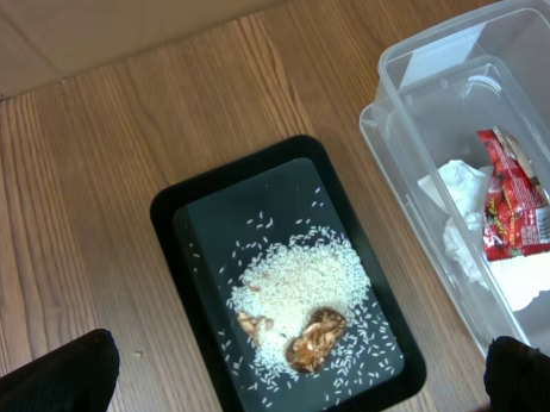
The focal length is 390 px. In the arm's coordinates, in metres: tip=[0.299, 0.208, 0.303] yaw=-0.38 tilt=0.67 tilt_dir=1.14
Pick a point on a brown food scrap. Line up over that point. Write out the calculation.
Brown food scrap: at (308, 349)
Where the gripper would land: (288, 313)
Offset right in the image ≈ 0.020 m
Offset up in the image ≈ -0.034 m
Image right, in the arm's axes = (cos(yaw), sin(yaw)) = (cos(-0.38), sin(-0.38)) = (0.929, -0.371)
Image up, in the arm's axes = (-sin(yaw), cos(yaw)) = (0.371, 0.929)
Move = offset right × image right + offset up × image up = 0.020 × (0.929, -0.371) + (-0.034) × (0.371, 0.929) = (0.006, -0.039) m
Target = tip + move = (0.299, 0.208) + (0.006, -0.039) = (0.305, 0.169) m
Length of the move = √(0.006² + (-0.039)²) = 0.039 m
Lined up before moving (within 0.02 m)? 0.039 ≥ 0.02, so no
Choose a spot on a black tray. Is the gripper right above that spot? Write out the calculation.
Black tray: at (274, 182)
Where the gripper would land: (288, 313)
Offset right in the image ≈ -0.018 m
Offset up in the image ≈ 0.138 m
Image right, in the arm's axes = (cos(yaw), sin(yaw)) = (cos(-0.38), sin(-0.38)) = (0.929, -0.371)
Image up, in the arm's axes = (-sin(yaw), cos(yaw)) = (0.371, 0.929)
Move = offset right × image right + offset up × image up = -0.018 × (0.929, -0.371) + 0.138 × (0.371, 0.929) = (0.034, 0.135) m
Target = tip + move = (0.299, 0.208) + (0.034, 0.135) = (0.333, 0.343) m
Length of the move = √(0.034² + 0.135²) = 0.139 m
Lined up (within 0.02 m)? 0.139 ≥ 0.02, so no
